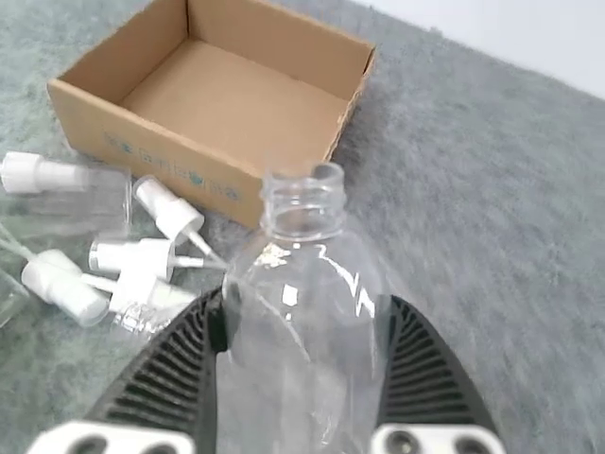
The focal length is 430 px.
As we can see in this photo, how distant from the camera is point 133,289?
0.782ft

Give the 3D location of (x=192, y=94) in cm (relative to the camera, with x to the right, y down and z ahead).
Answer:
(-9.5, -10.7, 34.2)

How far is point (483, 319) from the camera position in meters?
0.272

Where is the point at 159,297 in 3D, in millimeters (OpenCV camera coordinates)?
(-85, 39, 238)

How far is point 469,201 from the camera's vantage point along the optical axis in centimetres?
33.0

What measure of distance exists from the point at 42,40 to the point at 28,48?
15 millimetres

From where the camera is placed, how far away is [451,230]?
30.9 cm

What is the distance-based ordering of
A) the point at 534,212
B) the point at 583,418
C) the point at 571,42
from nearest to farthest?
the point at 583,418 < the point at 534,212 < the point at 571,42

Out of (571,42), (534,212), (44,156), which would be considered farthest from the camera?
(571,42)

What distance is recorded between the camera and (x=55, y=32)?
0.367 m

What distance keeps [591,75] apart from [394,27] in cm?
20.5

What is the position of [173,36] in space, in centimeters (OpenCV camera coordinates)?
(-11.4, -15.8, 35.3)

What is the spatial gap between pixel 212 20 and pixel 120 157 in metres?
0.159

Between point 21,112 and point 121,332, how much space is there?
19.4 centimetres

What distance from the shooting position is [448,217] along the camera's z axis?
31.6cm

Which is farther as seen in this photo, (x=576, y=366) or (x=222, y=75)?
(x=222, y=75)

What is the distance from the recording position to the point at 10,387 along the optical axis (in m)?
0.204

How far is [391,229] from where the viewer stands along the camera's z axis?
30.0 cm

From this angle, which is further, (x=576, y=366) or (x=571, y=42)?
(x=571, y=42)

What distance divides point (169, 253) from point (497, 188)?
0.255 m

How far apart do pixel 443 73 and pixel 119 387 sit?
427mm

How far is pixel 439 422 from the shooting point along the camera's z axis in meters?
0.082

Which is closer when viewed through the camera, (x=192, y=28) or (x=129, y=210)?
(x=129, y=210)
